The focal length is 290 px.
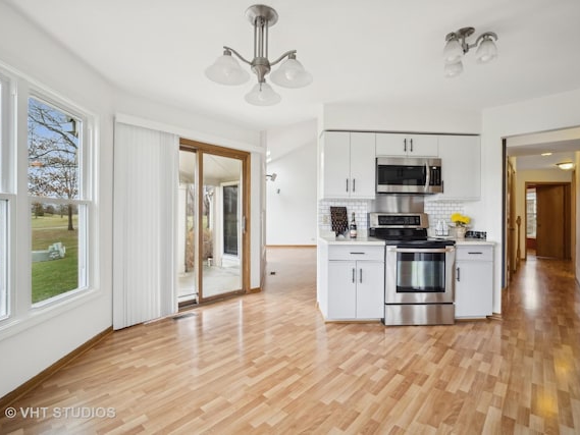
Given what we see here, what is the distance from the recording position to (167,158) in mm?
3336

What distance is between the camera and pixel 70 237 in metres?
2.55

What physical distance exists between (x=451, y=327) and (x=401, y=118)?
238 cm

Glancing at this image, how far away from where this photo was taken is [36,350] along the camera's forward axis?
2.07 meters

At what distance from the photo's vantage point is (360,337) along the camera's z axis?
280 centimetres

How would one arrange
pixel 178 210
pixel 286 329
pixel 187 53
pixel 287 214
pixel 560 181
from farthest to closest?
pixel 287 214
pixel 560 181
pixel 178 210
pixel 286 329
pixel 187 53

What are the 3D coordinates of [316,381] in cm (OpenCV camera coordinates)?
(19, 116, 206)

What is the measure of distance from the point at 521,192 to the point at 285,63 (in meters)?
8.14

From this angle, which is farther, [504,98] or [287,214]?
[287,214]

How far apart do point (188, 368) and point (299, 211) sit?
861cm

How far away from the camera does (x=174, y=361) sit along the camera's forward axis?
2378 millimetres

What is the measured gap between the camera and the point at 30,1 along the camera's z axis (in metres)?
1.79

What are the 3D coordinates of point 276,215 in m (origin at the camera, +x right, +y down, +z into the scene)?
(-0.48, -0.08, 10.83)

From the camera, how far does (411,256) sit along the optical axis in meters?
3.07

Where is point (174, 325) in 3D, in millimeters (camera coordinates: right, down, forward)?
(-1218, 1144, 3123)

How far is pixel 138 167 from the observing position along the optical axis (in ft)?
10.2

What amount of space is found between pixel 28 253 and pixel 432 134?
12.9 ft

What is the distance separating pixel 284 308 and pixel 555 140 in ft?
15.0

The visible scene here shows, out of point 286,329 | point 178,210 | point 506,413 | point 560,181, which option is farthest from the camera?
point 560,181

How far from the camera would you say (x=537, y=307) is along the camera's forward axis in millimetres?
3669

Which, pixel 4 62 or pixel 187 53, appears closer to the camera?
pixel 4 62

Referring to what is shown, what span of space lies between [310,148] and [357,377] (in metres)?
9.43

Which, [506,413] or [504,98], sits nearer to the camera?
[506,413]
